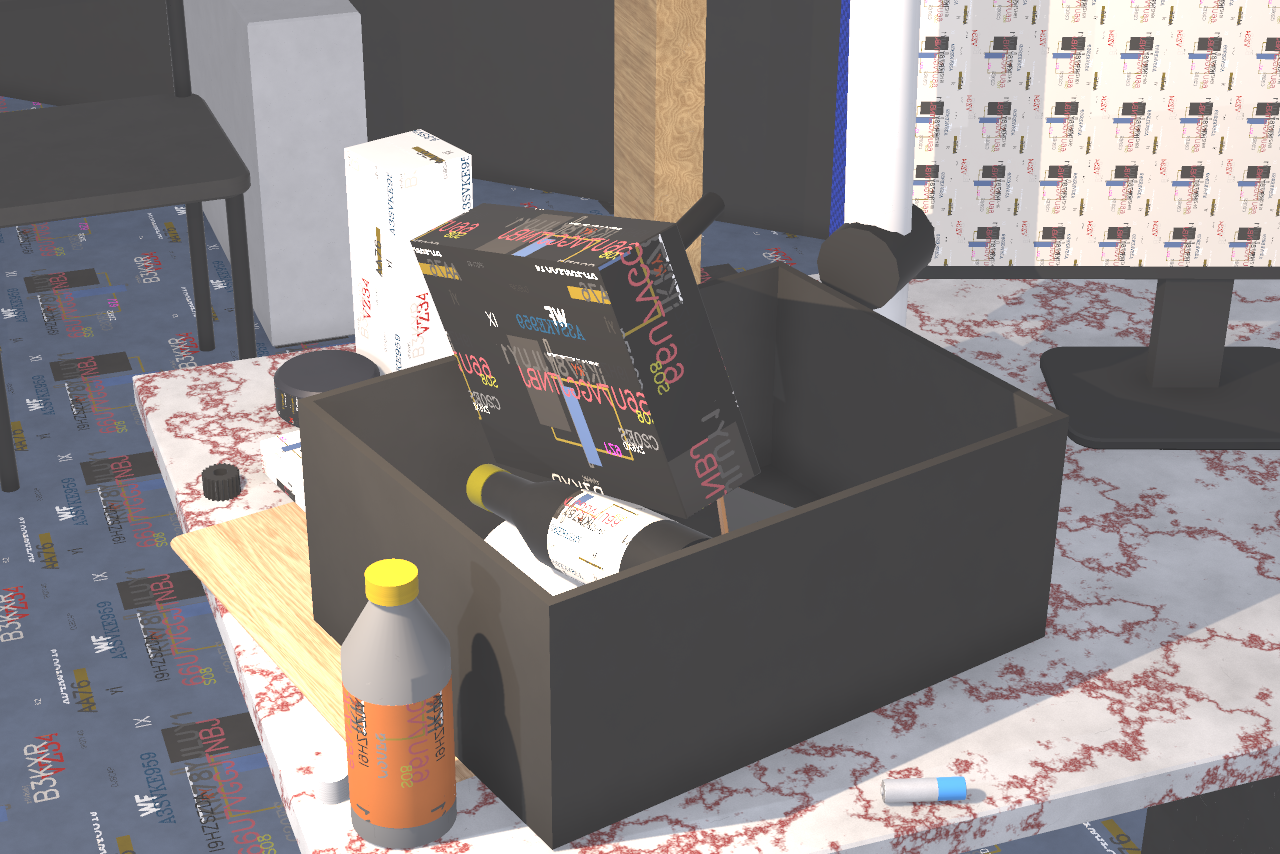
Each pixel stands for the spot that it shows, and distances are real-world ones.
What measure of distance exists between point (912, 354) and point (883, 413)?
2.46 inches

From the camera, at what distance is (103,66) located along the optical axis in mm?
4775

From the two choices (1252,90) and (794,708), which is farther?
(1252,90)

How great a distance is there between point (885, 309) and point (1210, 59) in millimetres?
318

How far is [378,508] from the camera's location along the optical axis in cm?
136.8

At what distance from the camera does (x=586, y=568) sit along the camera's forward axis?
1362 millimetres

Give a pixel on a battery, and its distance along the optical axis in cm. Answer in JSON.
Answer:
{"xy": [923, 789], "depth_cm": 133.0}

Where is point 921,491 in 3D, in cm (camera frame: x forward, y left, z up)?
(136.0, -17.4, -4.0)

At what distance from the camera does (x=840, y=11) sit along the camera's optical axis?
4026 millimetres

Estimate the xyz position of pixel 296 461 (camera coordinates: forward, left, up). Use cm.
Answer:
(164.8, 25.8, -2.6)

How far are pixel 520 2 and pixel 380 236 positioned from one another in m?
2.641

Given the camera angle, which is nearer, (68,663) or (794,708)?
(794,708)

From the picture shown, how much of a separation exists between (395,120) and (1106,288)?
273.1 cm

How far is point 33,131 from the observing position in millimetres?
3430

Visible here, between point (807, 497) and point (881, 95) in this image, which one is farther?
point (807, 497)

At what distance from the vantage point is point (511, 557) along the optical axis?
1.455 m

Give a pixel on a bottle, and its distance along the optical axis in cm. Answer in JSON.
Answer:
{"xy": [398, 714], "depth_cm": 124.7}

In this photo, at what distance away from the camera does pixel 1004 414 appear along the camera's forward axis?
57.39 inches

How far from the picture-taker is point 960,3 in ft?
5.396
